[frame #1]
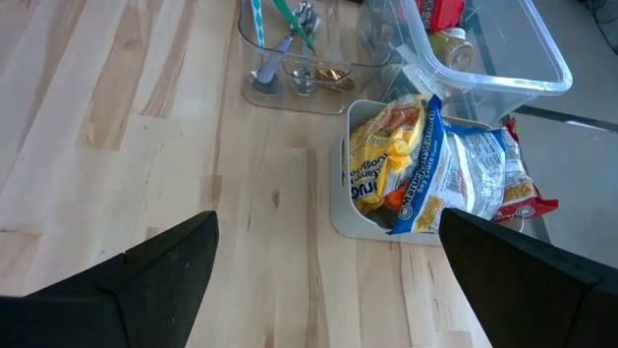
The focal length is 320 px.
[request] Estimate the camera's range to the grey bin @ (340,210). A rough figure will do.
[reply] 338 mm
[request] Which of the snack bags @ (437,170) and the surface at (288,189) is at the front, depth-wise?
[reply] the snack bags @ (437,170)
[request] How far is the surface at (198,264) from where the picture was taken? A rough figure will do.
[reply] 90 mm
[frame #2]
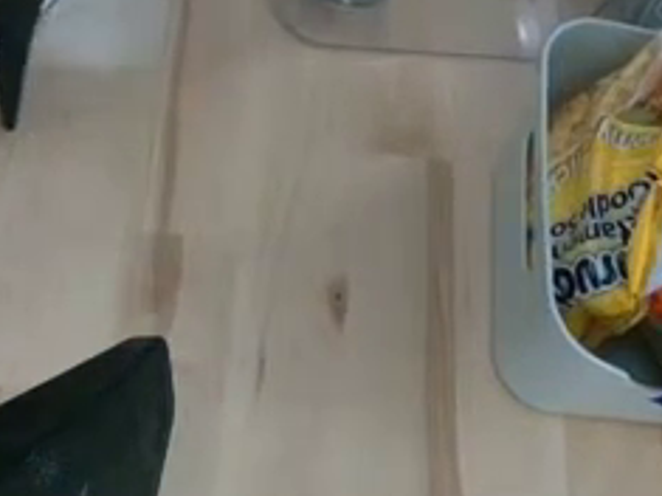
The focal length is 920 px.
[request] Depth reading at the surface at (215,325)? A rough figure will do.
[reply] 353 mm
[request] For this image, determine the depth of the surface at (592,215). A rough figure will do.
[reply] 307 mm
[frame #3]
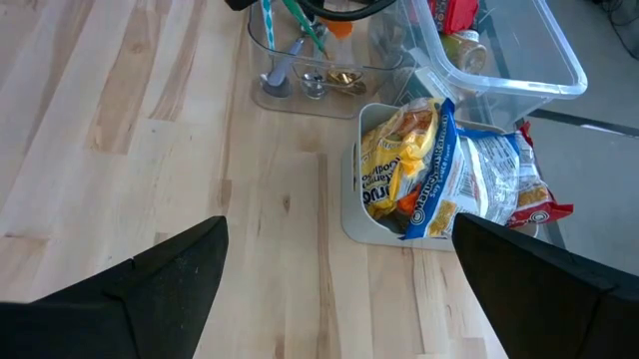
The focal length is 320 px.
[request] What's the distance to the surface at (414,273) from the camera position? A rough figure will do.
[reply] 365 mm
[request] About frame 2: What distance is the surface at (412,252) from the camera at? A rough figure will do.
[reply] 379 mm
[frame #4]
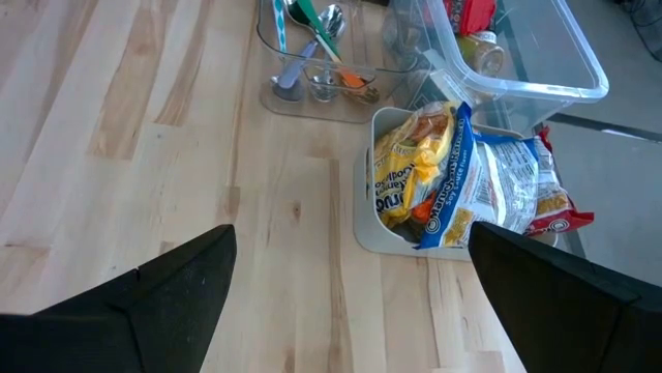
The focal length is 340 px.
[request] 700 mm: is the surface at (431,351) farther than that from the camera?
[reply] nope
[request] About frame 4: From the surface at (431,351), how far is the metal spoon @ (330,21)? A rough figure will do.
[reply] 433 mm
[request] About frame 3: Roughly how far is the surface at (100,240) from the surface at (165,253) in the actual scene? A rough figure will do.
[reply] 282 mm
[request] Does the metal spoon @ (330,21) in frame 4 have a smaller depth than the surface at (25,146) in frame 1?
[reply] nope
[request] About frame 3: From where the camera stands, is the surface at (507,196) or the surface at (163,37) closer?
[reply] the surface at (507,196)
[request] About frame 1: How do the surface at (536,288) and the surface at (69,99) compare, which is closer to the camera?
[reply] the surface at (536,288)
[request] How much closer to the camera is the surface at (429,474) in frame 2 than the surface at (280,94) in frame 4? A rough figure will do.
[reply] 67 mm
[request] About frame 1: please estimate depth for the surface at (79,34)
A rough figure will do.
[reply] 383 mm
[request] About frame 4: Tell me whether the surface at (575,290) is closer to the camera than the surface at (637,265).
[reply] yep
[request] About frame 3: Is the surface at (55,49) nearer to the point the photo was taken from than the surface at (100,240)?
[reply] nope
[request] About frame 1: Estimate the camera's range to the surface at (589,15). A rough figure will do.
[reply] 2755 mm
